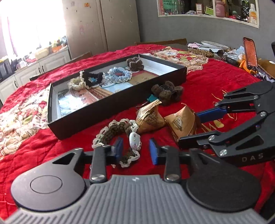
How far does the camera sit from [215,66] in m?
0.39

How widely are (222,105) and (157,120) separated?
0.10 m

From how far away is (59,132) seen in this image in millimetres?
182

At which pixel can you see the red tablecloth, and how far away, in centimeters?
[214,82], 29.4 centimeters

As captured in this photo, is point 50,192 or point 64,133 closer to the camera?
point 50,192

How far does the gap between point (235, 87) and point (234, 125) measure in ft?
0.52

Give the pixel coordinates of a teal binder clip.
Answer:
(152,99)

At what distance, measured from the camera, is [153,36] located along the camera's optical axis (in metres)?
1.39

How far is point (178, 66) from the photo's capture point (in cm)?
30.6

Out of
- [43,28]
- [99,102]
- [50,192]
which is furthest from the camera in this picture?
[43,28]

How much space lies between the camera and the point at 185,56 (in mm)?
487

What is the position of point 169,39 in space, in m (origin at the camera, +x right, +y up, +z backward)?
(0.359, 0.762, -1.214)

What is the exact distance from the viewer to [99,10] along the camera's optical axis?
1088 millimetres

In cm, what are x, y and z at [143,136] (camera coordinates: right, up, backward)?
(1.1, -3.8, -18.1)

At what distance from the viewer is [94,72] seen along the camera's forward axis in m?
0.38

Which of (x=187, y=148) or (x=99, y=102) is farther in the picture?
(x=99, y=102)

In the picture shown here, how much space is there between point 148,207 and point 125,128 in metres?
0.14

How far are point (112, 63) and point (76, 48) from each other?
113.6cm

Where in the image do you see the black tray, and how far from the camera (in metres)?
[96,118], 0.212 metres

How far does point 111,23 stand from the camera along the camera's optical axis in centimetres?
124.4
